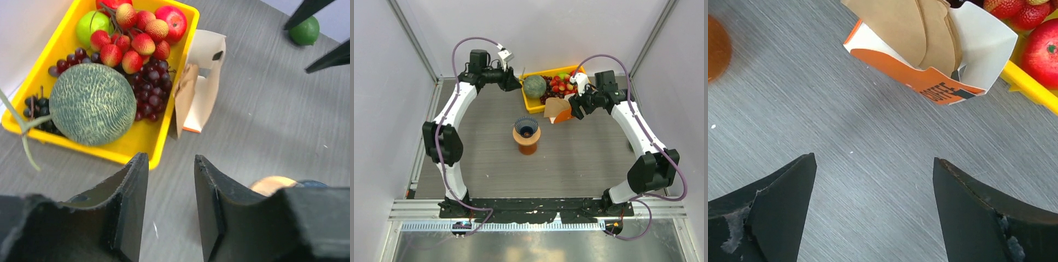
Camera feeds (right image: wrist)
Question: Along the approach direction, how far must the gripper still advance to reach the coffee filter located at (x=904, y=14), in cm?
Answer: 15.9

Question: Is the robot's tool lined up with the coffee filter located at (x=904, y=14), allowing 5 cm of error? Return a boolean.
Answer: true

